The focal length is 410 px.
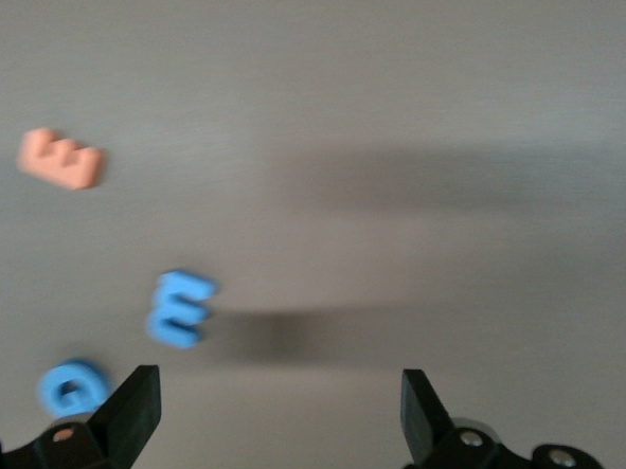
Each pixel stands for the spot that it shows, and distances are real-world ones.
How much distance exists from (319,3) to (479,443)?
18.2 cm

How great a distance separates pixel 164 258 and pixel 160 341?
4.5 cm

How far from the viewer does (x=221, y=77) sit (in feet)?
0.63

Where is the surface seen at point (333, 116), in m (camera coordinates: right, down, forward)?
(0.009, -0.056, 0.194)

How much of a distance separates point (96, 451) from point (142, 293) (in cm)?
12.2

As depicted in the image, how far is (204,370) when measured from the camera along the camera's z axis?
0.22m

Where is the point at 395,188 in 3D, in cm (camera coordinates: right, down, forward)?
(4.0, -2.2, 20.0)

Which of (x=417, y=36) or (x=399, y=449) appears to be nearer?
(x=417, y=36)

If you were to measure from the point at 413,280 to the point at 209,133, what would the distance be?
0.406 feet

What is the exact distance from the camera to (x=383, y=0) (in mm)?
186

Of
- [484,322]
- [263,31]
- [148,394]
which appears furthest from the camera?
[484,322]

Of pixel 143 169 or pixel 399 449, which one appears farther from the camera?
pixel 399 449

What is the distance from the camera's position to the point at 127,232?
0.20 metres

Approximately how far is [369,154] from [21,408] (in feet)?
0.76

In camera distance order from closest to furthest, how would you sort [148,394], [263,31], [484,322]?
[148,394] < [263,31] < [484,322]

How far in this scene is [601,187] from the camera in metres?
0.20

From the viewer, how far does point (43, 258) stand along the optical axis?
0.21 m

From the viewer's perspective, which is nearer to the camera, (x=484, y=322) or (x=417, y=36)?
(x=417, y=36)

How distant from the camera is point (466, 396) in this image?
22.0cm

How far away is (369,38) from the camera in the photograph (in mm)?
188

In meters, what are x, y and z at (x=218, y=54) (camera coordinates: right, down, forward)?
(-0.044, -0.084, 0.189)

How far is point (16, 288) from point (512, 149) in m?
0.26

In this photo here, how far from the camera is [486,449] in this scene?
0.10 m
